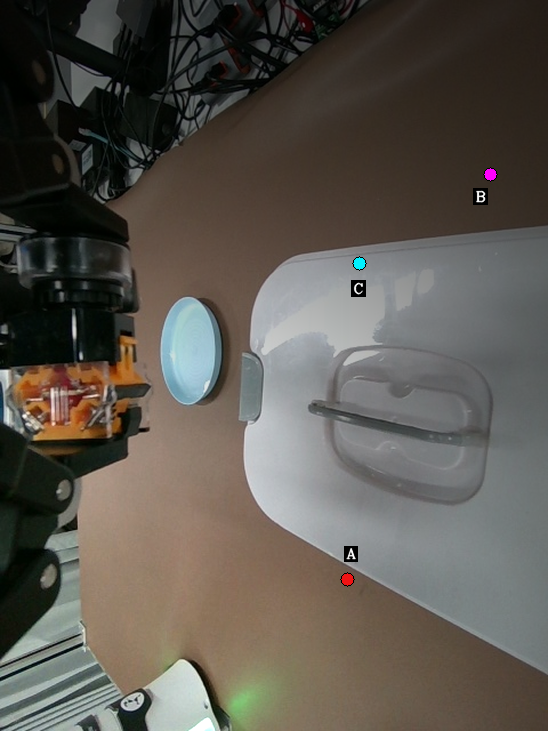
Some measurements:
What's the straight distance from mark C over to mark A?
~0.388 m
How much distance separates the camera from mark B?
~0.391 m
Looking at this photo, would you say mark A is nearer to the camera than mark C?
nope
